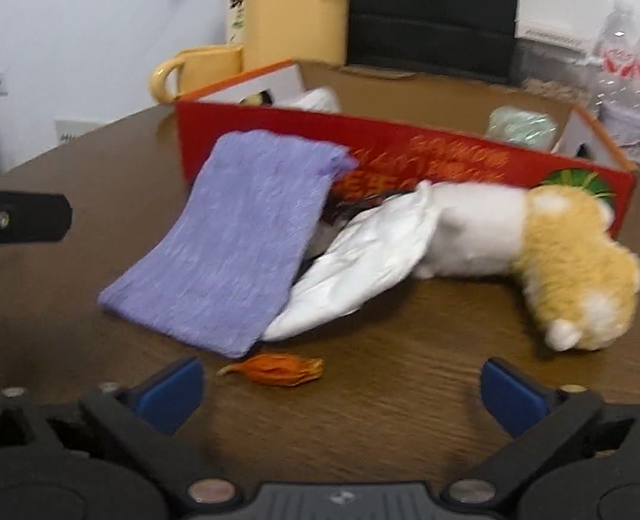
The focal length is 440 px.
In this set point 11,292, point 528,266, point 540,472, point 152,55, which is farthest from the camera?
point 152,55

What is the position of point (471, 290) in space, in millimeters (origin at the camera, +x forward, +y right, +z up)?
(238, 84, -18)

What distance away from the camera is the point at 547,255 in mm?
191

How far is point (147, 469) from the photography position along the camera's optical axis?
62 mm

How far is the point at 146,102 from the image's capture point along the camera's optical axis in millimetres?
983

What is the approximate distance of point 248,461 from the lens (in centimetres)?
15.0

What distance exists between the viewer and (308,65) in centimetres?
48.4

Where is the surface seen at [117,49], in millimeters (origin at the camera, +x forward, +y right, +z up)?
(940, -517, 526)

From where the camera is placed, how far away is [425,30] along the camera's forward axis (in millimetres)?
557

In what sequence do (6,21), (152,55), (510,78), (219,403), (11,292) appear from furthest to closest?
(6,21) > (152,55) > (510,78) > (11,292) > (219,403)

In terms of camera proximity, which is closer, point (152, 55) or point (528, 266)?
point (528, 266)

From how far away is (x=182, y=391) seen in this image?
0.378 ft

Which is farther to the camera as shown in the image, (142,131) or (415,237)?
(142,131)

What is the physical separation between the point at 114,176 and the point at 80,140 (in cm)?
15.9

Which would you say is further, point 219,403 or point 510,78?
point 510,78

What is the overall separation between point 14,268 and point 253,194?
0.174 meters

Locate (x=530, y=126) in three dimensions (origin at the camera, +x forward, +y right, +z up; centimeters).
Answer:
(37.5, 19.9, 12.8)

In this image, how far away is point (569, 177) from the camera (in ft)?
0.776

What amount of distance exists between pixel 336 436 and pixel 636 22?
726 mm

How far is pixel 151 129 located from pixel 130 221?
0.244 m

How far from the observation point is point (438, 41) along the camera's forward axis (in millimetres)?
556

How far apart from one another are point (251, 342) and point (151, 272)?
3.37 inches

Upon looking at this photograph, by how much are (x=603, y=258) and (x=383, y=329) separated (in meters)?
0.112
